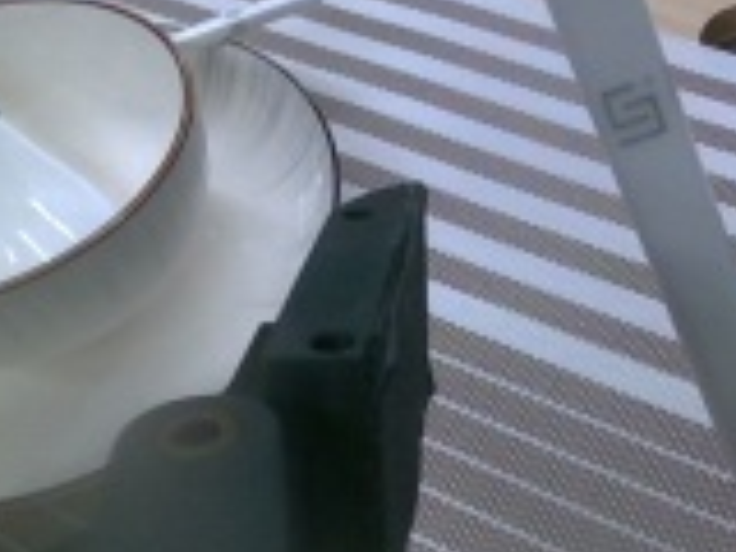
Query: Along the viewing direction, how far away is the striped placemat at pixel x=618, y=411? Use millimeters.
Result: 282 millimeters.
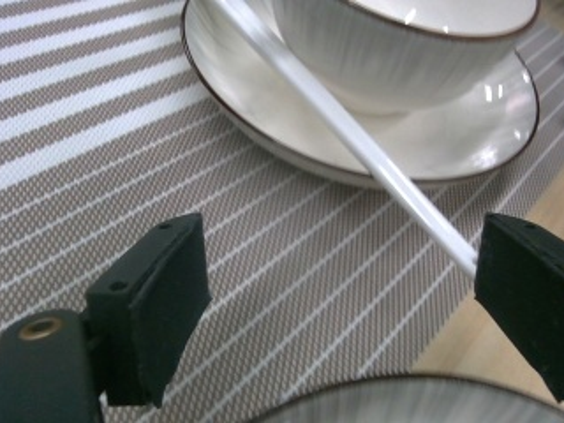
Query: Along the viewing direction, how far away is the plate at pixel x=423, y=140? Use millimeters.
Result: 190 millimeters.
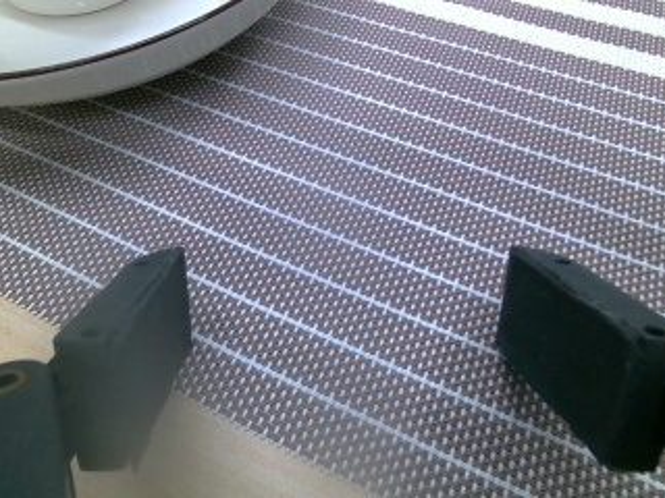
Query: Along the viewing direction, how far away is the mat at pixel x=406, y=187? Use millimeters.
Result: 128 millimeters.
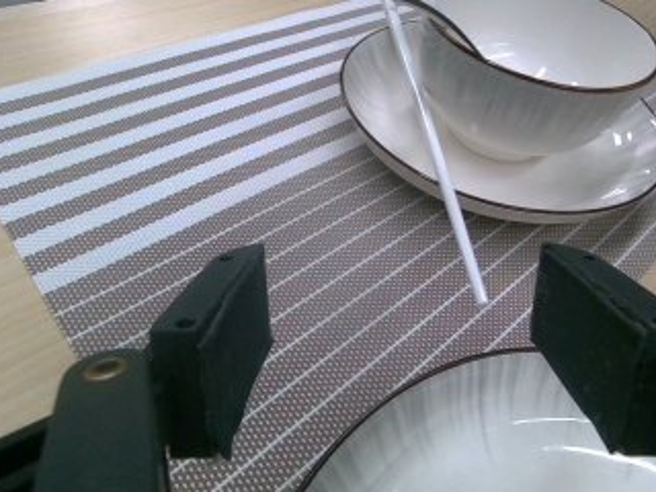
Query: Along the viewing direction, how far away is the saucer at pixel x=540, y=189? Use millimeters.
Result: 230 millimeters.
